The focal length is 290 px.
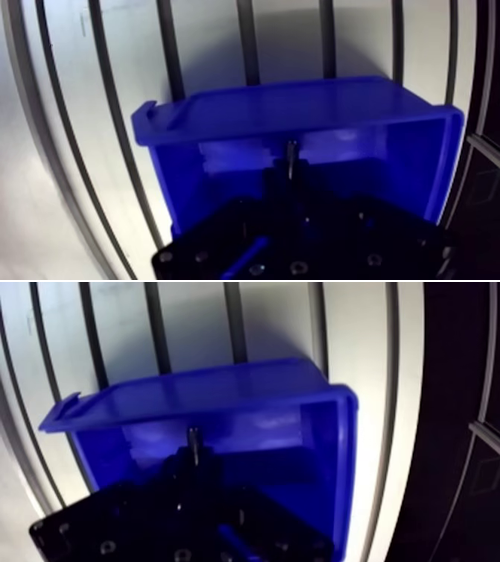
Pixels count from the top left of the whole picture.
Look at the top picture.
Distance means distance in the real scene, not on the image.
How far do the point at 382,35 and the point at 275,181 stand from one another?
4.60 inches

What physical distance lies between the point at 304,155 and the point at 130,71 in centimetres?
13.3

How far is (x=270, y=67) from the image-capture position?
17.5 centimetres

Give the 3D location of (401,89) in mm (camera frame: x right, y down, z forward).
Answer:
(91, -30, 140)

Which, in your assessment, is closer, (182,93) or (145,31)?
(145,31)

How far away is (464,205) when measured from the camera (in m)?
1.37

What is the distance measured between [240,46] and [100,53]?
98 mm

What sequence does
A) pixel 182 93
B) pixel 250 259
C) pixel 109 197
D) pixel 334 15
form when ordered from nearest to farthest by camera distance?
pixel 250 259 → pixel 334 15 → pixel 182 93 → pixel 109 197

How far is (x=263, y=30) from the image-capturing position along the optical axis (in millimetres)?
165

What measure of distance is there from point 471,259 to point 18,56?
2.68 metres

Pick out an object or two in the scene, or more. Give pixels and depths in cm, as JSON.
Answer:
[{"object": "bin", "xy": [298, 111], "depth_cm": 12.3}, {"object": "bolt", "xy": [291, 155], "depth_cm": 17.3}]

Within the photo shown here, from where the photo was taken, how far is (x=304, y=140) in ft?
0.63

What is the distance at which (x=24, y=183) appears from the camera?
0.22 meters

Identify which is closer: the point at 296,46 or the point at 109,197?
the point at 296,46

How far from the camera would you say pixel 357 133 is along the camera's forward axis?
0.613 feet

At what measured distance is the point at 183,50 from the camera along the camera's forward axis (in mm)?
172

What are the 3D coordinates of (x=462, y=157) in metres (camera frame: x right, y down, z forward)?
(1.244, 0.081, 1.226)

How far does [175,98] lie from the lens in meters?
0.19
